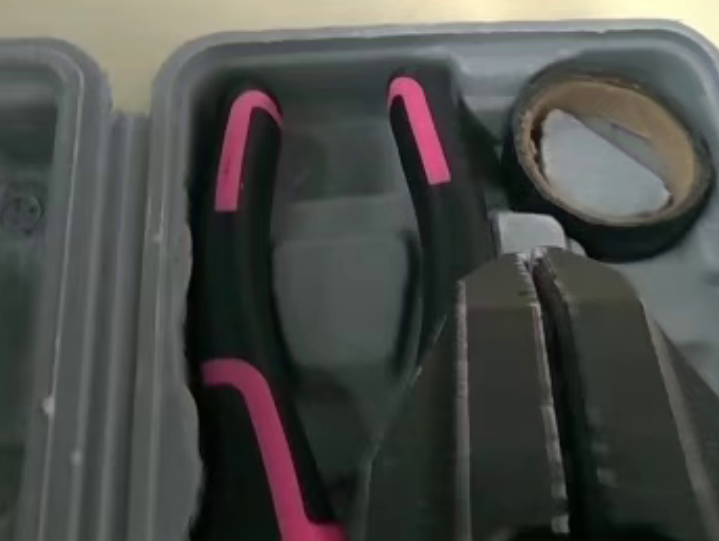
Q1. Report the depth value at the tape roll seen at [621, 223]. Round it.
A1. 6in

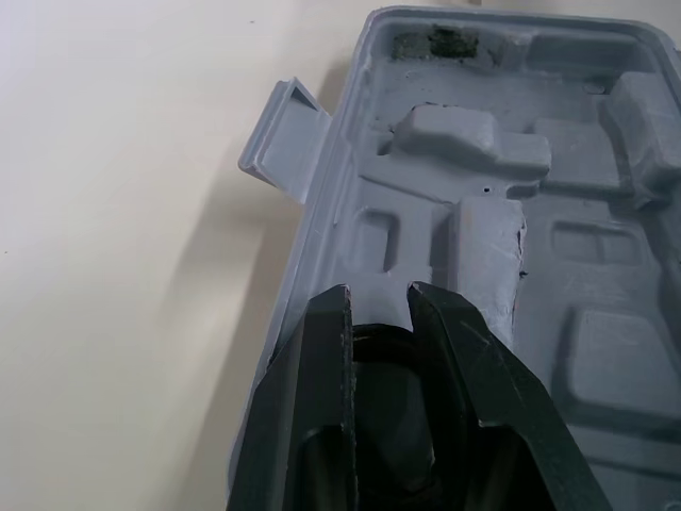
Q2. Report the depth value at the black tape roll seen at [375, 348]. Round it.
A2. 4in

